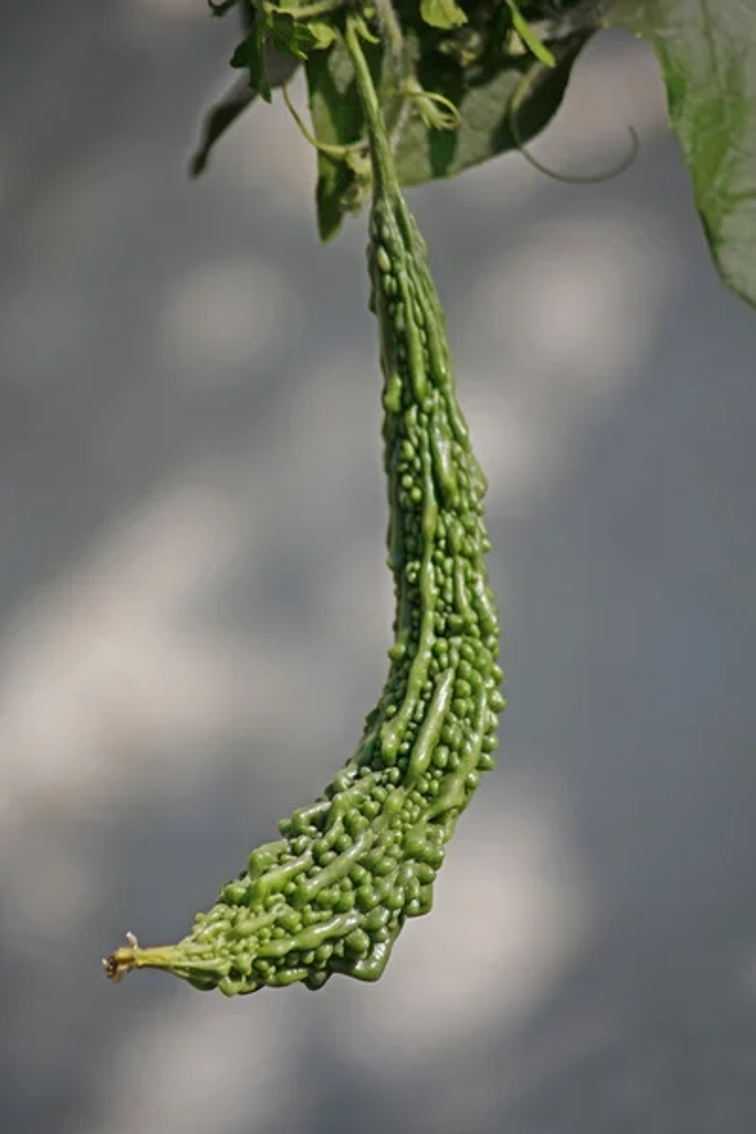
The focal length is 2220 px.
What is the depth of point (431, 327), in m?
0.410
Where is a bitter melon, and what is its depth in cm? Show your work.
Pixel: (424, 688)
Edges: (318, 983), (356, 31)
Apparent size = √((356 − 318)² + (983 − 31)²) = 953 px
True size ≈ 17.6 cm
Distance = focal length × true size / apparent size = 2220 × 17.6 / 953 = 41.0 cm
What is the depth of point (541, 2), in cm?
46.1
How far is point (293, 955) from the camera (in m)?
0.394
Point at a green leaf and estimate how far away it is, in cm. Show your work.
Pixel: (333, 131)
Edges: (333, 46), (333, 235)
Apparent size = 235 − 46 = 189 px
True size ≈ 3.9 cm
Distance = focal length × true size / apparent size = 2220 × 3.9 / 189 = 45.8 cm
